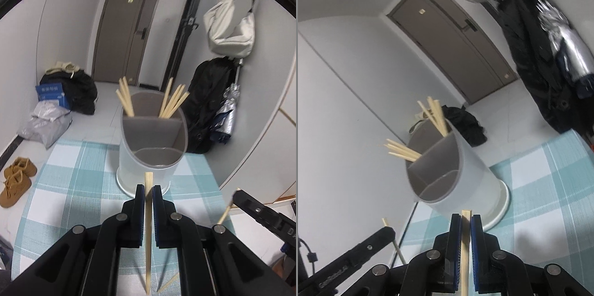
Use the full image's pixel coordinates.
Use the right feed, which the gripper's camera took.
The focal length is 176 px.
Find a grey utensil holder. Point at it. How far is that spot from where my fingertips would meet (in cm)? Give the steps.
Where the fingertips would meet: pixel (468, 222), depth ~ 12.9 cm
Grey utensil holder: pixel (462, 173), depth ~ 22.2 cm
Forward = object depth - fingertip depth = 22.2 - 12.9 = 9.3 cm
Right of the fingertips ~ -0.6 cm
Down from the fingertips ~ -3.7 cm
Distance = sqrt(forward**2 + right**2 + down**2) = sqrt(9.3**2 + (-0.6)**2 + (-3.7)**2) = 10.0 cm
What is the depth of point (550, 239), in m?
0.195
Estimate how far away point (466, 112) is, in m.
1.365
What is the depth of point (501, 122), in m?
1.504
